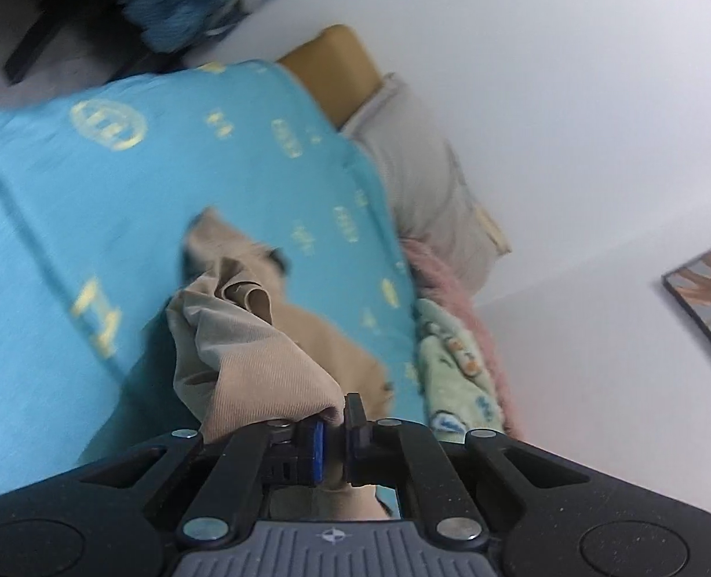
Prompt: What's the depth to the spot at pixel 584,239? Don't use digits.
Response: one hundred forty-four centimetres

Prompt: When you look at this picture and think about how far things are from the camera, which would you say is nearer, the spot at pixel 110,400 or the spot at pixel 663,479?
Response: the spot at pixel 110,400

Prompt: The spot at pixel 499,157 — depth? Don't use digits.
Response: one hundred thirty-one centimetres

